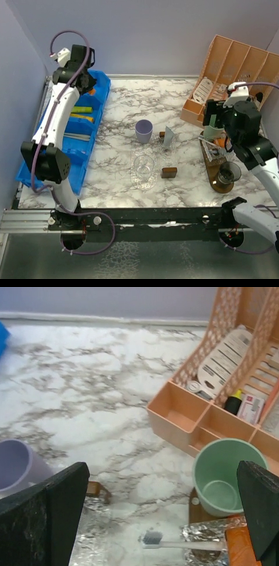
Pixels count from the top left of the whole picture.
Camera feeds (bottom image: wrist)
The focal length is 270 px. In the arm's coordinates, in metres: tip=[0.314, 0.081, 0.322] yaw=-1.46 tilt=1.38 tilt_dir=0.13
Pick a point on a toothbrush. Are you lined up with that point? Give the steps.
Toothbrush: at (184, 543)
Where the gripper would land, going straight down: (181, 537)
Error right in the picture ≈ 0.007 m
Error up in the picture ≈ -0.021 m
Picture right, in the arm's axes = (cos(yaw), sin(yaw)) = (cos(-1.46), sin(-1.46)) = (0.111, -0.994)
Picture up, in the arm's axes = (-sin(yaw), cos(yaw)) = (0.994, 0.111)
Move = error right * picture right + error up * picture up = 0.007 * (0.111, -0.994) + (-0.021) * (0.994, 0.111) = (-0.020, -0.009) m
New position = tip + move = (0.314, 0.081) + (-0.020, -0.009) = (0.294, 0.072) m
Distance to move = sqrt((-0.020)^2 + (-0.009)^2) = 0.022 m
Lined up (within 0.02 m)? 0.022 >= 0.02, so no
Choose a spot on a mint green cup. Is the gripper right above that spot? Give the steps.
Mint green cup: at (227, 485)
Where the gripper would land, going straight down: (181, 537)
Error right in the picture ≈ 0.075 m
Error up in the picture ≈ 0.072 m
Picture right, in the arm's axes = (cos(yaw), sin(yaw)) = (cos(-1.46), sin(-1.46)) = (0.111, -0.994)
Picture up, in the arm's axes = (-sin(yaw), cos(yaw)) = (0.994, 0.111)
Move = error right * picture right + error up * picture up = 0.075 * (0.111, -0.994) + 0.072 * (0.994, 0.111) = (0.080, -0.067) m
New position = tip + move = (0.314, 0.081) + (0.080, -0.067) = (0.394, 0.014) m
Distance to move = sqrt(0.080^2 + (-0.067)^2) = 0.104 m
Lined up (within 0.02 m)? 0.104 >= 0.02, so no
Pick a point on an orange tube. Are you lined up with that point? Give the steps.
Orange tube: at (242, 563)
Where the gripper would land, going straight down: (181, 537)
Error right in the picture ≈ 0.067 m
Error up in the picture ≈ -0.044 m
Picture right, in the arm's axes = (cos(yaw), sin(yaw)) = (cos(-1.46), sin(-1.46)) = (0.111, -0.994)
Picture up, in the arm's axes = (-sin(yaw), cos(yaw)) = (0.994, 0.111)
Move = error right * picture right + error up * picture up = 0.067 * (0.111, -0.994) + (-0.044) * (0.994, 0.111) = (-0.036, -0.071) m
New position = tip + move = (0.314, 0.081) + (-0.036, -0.071) = (0.278, 0.010) m
Distance to move = sqrt((-0.036)^2 + (-0.071)^2) = 0.080 m
Lined up (within 0.02 m)? 0.080 >= 0.02, so no
